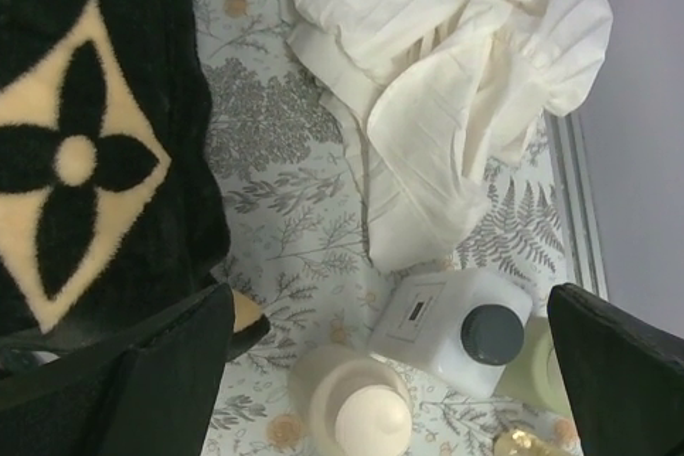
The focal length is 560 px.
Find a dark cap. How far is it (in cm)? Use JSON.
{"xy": [492, 327], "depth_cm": 32.0}
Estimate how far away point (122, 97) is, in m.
0.295
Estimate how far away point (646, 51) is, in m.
0.508
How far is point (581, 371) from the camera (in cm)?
12.5
